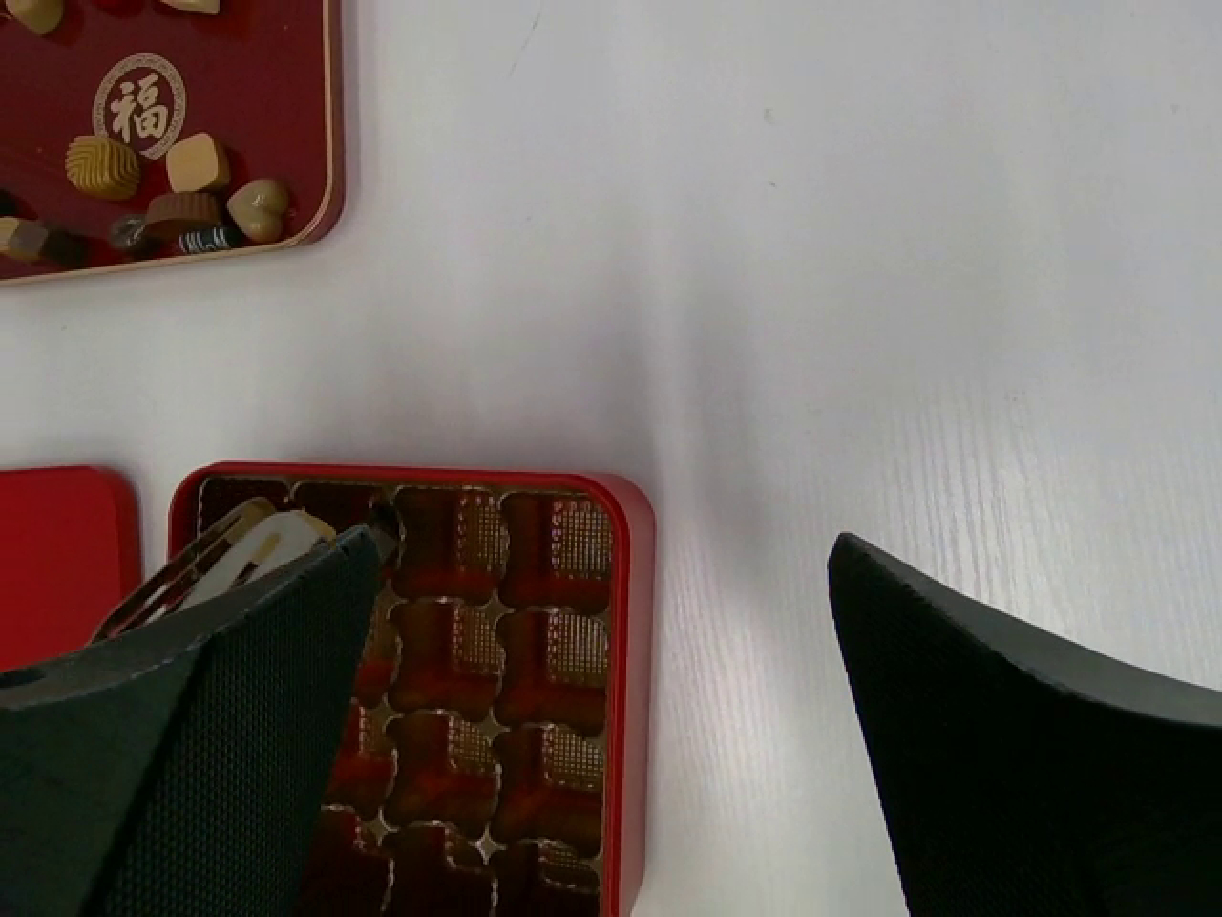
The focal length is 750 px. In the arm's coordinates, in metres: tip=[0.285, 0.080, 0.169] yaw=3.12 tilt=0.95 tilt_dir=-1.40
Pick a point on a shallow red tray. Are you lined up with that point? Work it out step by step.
Shallow red tray: at (249, 75)
Going straight down, the gripper lands at: (705, 522)
Gap right in the image ≈ -0.215 m
Gap up in the image ≈ 0.207 m
Image right, in the arm's axes = (cos(yaw), sin(yaw)) = (cos(3.12), sin(3.12)) = (-1.000, 0.022)
Image up, in the arm's axes = (-sin(yaw), cos(yaw)) = (-0.022, -1.000)
Move = gap right · image right + gap up · image up = -0.215 · (-1.000, 0.022) + 0.207 · (-0.022, -1.000) = (0.210, -0.212) m
Target = tip + move = (0.285, 0.080) + (0.210, -0.212) = (0.495, -0.132) m
Length of the move = √(0.210² + (-0.212)²) = 0.298 m
Lined up (within 0.02 m)? 0.298 ≥ 0.02, so no
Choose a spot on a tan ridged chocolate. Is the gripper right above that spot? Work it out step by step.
Tan ridged chocolate: at (104, 167)
Going straight down, the gripper lands at: (705, 522)
Gap right in the image ≈ -0.280 m
Gap up in the image ≈ 0.162 m
Image right, in the arm's axes = (cos(yaw), sin(yaw)) = (cos(3.12), sin(3.12)) = (-1.000, 0.022)
Image up, in the arm's axes = (-sin(yaw), cos(yaw)) = (-0.022, -1.000)
Move = gap right · image right + gap up · image up = -0.280 · (-1.000, 0.022) + 0.162 · (-0.022, -1.000) = (0.276, -0.168) m
Target = tip + move = (0.285, 0.080) + (0.276, -0.168) = (0.561, -0.088) m
Length of the move = √(0.276² + (-0.168)²) = 0.323 m
Lined up (within 0.02 m)? 0.323 ≥ 0.02, so no
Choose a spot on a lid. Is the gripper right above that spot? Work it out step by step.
Lid: at (69, 533)
Going straight down, the gripper lands at: (705, 522)
Gap right in the image ≈ -0.308 m
Gap up in the image ≈ -0.011 m
Image right, in the arm's axes = (cos(yaw), sin(yaw)) = (cos(3.12), sin(3.12)) = (-1.000, 0.022)
Image up, in the arm's axes = (-sin(yaw), cos(yaw)) = (-0.022, -1.000)
Move = gap right · image right + gap up · image up = -0.308 · (-1.000, 0.022) + (-0.011) · (-0.022, -1.000) = (0.308, 0.004) m
Target = tip + move = (0.285, 0.080) + (0.308, 0.004) = (0.593, 0.084) m
Length of the move = √(0.308² + 0.004²) = 0.308 m
Lined up (within 0.02 m)? 0.308 ≥ 0.02, so no
